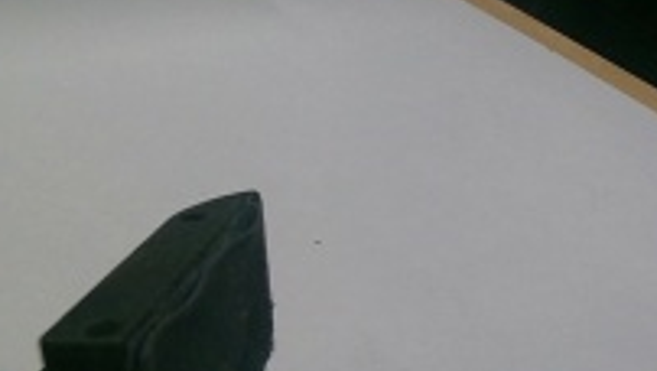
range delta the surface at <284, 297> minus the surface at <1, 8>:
-112 mm
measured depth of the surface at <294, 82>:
365 mm
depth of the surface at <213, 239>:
86 mm
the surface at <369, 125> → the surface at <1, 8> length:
175 mm
